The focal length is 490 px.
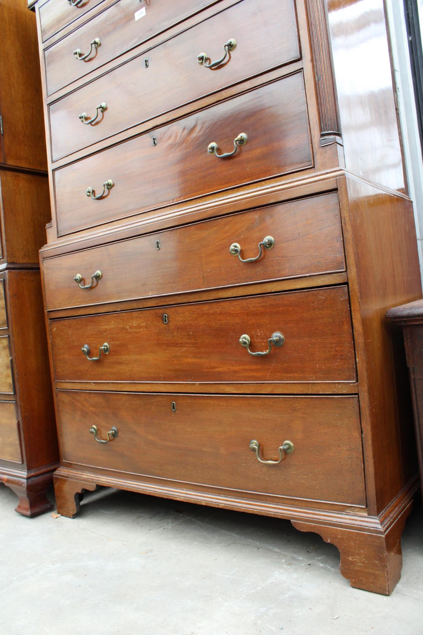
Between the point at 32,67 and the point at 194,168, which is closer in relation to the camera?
the point at 194,168

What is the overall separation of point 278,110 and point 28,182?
1.20m

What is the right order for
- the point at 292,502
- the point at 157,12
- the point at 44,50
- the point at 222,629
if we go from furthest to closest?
the point at 44,50 > the point at 157,12 > the point at 292,502 > the point at 222,629

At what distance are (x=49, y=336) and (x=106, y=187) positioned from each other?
591 mm

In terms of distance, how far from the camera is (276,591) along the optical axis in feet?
3.81

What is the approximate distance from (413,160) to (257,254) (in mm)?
912

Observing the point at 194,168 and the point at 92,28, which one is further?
the point at 92,28

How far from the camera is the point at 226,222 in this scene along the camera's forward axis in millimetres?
1301

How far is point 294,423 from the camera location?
1.22 m

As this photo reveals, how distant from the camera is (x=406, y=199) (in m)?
1.54

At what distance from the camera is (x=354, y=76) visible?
4.30 feet

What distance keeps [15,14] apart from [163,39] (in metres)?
0.97

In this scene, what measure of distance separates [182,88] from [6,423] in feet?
4.56

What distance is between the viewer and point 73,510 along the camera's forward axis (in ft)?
5.81

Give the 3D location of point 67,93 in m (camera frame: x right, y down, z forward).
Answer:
(-0.51, -0.79, 1.74)

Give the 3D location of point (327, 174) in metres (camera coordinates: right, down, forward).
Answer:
(0.27, -0.33, 1.13)

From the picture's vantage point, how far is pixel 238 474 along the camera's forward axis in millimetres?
1331

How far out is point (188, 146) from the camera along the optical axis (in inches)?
55.6

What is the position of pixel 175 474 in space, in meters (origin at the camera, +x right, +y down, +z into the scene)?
(-0.11, 0.47, 1.47)

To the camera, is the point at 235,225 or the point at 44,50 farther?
the point at 44,50

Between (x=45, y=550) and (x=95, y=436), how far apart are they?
370 millimetres

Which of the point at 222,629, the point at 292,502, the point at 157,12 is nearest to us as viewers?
the point at 222,629

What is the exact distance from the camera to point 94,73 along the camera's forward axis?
1.65m
